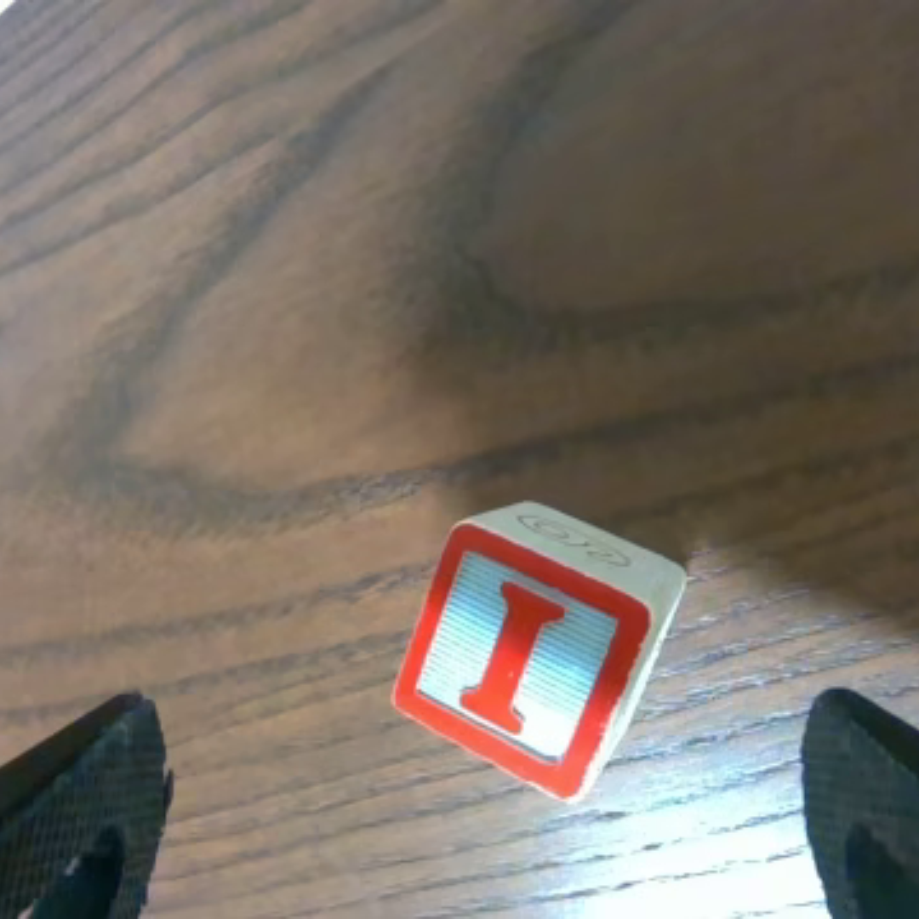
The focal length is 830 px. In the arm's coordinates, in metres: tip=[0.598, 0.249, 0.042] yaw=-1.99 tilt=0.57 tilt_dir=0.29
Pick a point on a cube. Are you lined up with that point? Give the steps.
Cube: pixel (552, 598)
Going straight down, the gripper lands at: (521, 718)
Error right in the picture: about 0.004 m
Error up in the picture: about 0.016 m
Picture right, in the arm's axes = (cos(yaw), sin(yaw)) = (cos(-1.99), sin(-1.99)) = (-0.407, -0.913)
Picture up, in the arm's axes = (-sin(yaw), cos(yaw)) = (0.913, -0.407)
Move = error right * picture right + error up * picture up = 0.004 * (-0.407, -0.913) + 0.016 * (0.913, -0.407) = (0.013, -0.010) m
New position = tip + move = (0.598, 0.249) + (0.013, -0.010) = (0.611, 0.239) m
Distance to move = sqrt(0.013^2 + (-0.010)^2) = 0.016 m
Lined up (within 0.02 m)? 0.016 < 0.02, so yes
